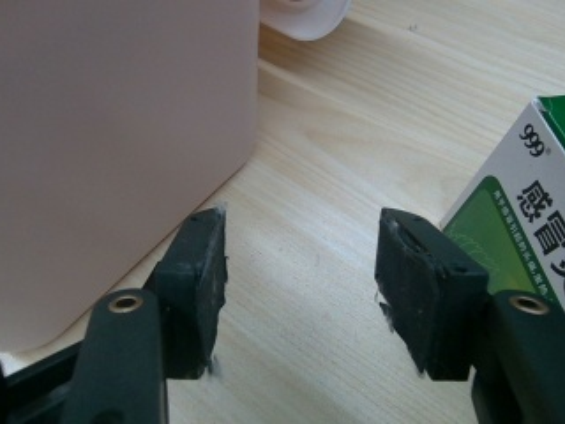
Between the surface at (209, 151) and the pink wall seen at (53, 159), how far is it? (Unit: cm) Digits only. 6.7
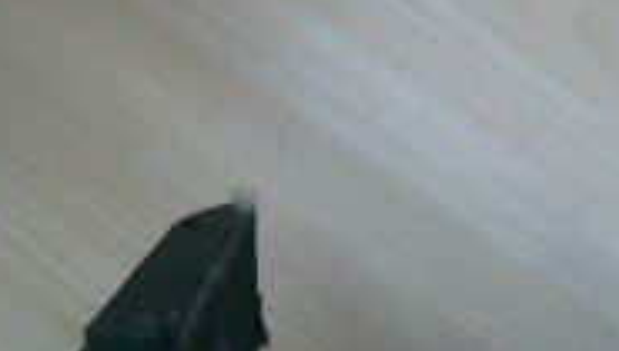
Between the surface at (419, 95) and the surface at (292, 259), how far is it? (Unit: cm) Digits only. 4.3
